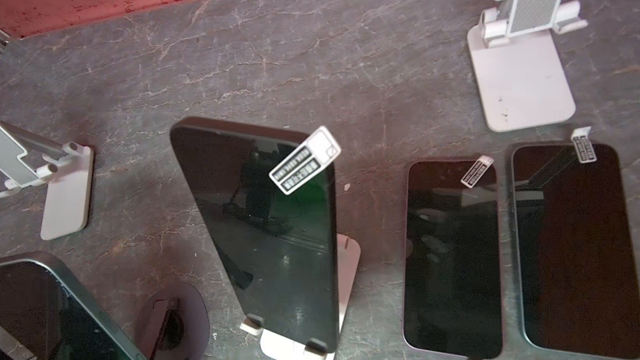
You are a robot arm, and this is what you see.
Q: From the camera's view, does putting your hand on the right side of the phone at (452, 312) and pushing move the phone toward the white printed tag at (319, 150)?
A: yes
Q: The phone would fall on which page of a book spread, right or left, if the image is printed as-is?
A: right
Q: If the lens is focused on the white printed tag at (319, 150), should I tell the photographer to turn the focus nearer or farther to sharpen the phone?
A: farther
Q: In a nearest-first ordering of the white printed tag at (319, 150) and the phone by distance from the camera, would placing the phone first be wrong or correct?
A: wrong
Q: Taking the top-left corner as the origin, which would have the maximum y pixel coordinate, the phone or the white printed tag at (319, 150)?
A: the phone
Q: In a smallest-to-largest lineup, would putting the phone before the white printed tag at (319, 150) be a mistake?
A: yes
